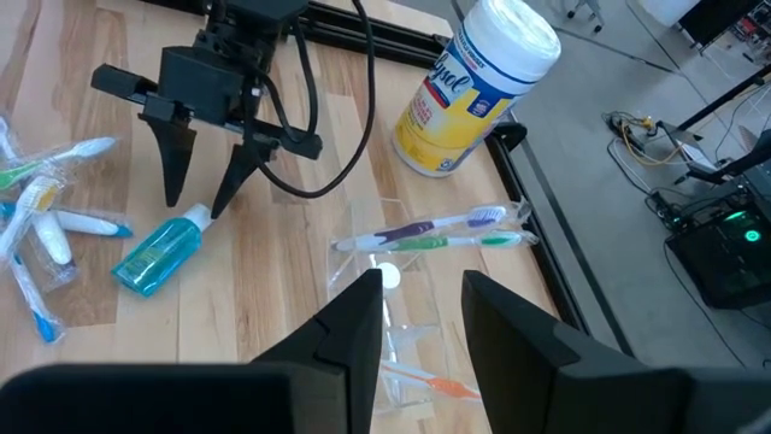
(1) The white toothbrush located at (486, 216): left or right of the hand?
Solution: Right, no doubt.
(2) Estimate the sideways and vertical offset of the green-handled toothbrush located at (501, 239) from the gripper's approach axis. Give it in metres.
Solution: Go 0.079 m to the right and 0.066 m down.
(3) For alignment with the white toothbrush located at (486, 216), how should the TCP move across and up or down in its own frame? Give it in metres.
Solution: The in-plane displacement from the gripper axis to the white toothbrush located at (486, 216) amounts to 0.070 m to the right and 0.054 m down.
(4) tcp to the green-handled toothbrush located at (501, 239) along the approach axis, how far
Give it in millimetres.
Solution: 183 mm along the approach axis.
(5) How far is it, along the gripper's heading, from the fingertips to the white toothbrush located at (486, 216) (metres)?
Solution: Looks like 0.201 m.
